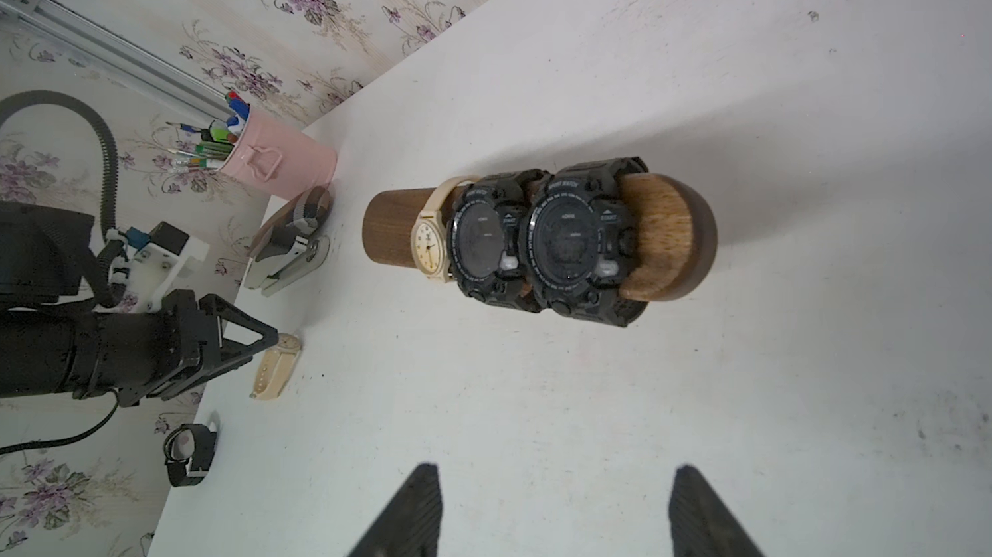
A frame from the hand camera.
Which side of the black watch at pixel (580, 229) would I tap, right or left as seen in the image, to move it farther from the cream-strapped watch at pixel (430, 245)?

left

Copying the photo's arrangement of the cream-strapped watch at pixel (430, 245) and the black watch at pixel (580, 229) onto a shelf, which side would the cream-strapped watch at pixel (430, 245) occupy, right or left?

left

